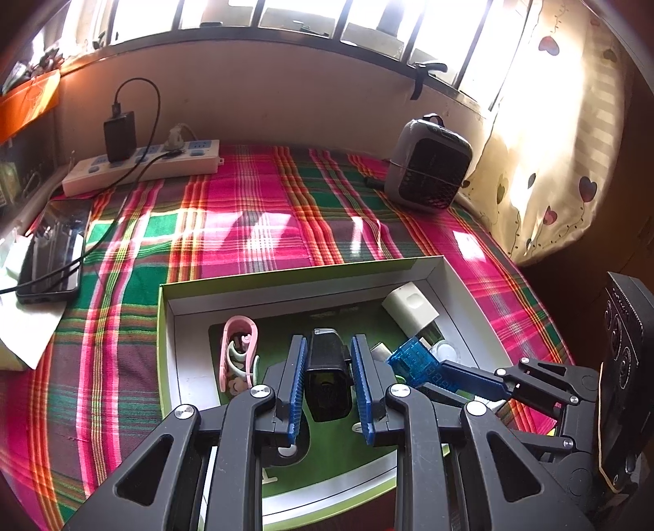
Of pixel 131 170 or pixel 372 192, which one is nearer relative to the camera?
pixel 131 170

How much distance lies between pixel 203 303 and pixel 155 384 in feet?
0.216

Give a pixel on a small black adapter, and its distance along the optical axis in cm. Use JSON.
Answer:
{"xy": [327, 380], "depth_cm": 9.9}

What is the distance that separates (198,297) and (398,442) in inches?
5.67

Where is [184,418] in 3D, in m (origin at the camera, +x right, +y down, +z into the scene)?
(-0.044, 0.044, 0.061)

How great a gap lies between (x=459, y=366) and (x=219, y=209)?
0.868 ft

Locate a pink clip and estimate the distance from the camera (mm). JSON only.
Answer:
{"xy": [238, 355], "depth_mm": 138}

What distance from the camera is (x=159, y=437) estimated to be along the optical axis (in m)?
0.051

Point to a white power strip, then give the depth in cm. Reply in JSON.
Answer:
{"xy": [143, 166], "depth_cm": 24.2}

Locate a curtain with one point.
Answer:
(564, 155)

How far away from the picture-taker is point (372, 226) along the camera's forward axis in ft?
0.965

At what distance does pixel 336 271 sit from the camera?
18.6 centimetres

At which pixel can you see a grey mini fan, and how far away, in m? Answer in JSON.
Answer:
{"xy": [429, 163], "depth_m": 0.299}

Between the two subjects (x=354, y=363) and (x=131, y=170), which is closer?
(x=354, y=363)

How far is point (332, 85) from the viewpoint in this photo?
34.9 centimetres

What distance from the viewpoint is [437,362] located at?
15.5cm

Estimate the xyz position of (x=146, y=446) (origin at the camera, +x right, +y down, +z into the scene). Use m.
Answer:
(-0.051, 0.048, 0.046)

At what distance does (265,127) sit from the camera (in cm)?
38.0

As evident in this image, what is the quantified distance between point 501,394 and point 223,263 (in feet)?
0.770

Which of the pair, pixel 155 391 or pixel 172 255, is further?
pixel 172 255

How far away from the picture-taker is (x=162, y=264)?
181mm

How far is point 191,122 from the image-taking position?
1.076 feet

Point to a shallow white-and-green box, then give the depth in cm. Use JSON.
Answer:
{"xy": [286, 273], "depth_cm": 16.8}
